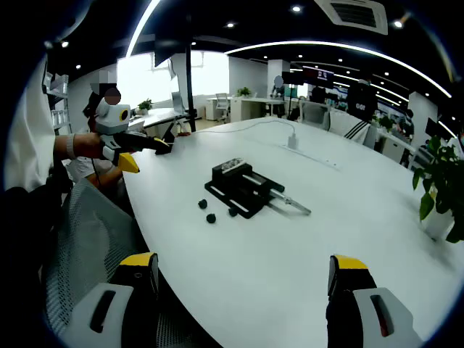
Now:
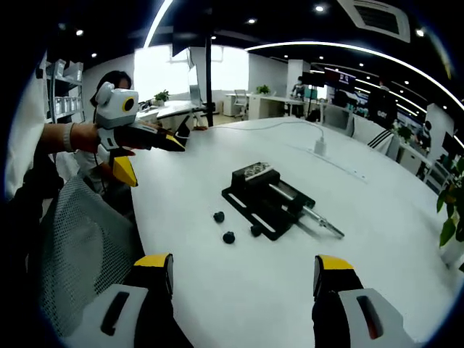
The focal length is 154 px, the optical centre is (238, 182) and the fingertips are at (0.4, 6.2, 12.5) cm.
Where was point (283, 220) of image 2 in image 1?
[255, 202]
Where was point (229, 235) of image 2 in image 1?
[211, 216]
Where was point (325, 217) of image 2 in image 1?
[290, 196]
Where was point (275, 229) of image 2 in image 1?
[249, 209]
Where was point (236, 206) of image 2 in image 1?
[216, 195]
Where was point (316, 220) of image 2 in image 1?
[282, 199]
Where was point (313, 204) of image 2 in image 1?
[283, 189]
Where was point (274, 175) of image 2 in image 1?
[246, 167]
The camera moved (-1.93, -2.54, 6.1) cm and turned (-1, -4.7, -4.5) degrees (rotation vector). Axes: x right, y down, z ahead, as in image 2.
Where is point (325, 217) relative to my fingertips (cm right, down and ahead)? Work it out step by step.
In image 1: (290, 196)
Lens distortion: too large to triangulate
Depth ≈ 26.6 cm
Right of the camera ≈ 17.3 cm
Down from the camera ≈ 6.8 cm
From the fingertips = (right, down, depth) − fingertips = (17.3, 6.8, 26.6) − (0.4, 6.2, 12.5) = (16.9, 0.6, 14.1) cm
If I closed now, would that point be between the fingertips? no
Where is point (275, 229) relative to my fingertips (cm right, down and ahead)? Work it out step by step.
In image 1: (249, 209)
Lens distortion: too large to triangulate
Depth ≈ 24.1 cm
Right of the camera ≈ 6.1 cm
Down from the camera ≈ 7.7 cm
From the fingertips = (right, down, depth) − fingertips = (6.1, 7.7, 24.1) − (0.4, 6.2, 12.5) = (5.7, 1.5, 11.6) cm
If I closed now, would that point be between the fingertips? no
